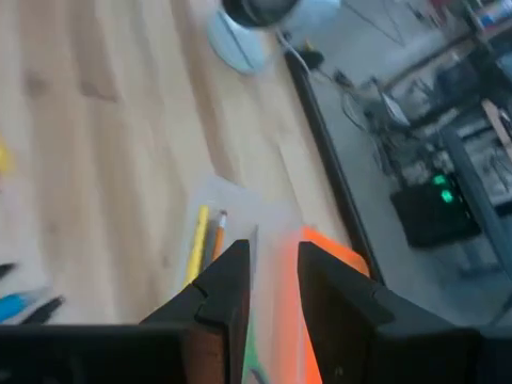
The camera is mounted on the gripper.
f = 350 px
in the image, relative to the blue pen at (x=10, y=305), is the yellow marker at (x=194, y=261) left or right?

right

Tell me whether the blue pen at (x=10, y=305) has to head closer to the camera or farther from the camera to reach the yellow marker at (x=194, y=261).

farther

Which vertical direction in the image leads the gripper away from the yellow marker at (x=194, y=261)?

up

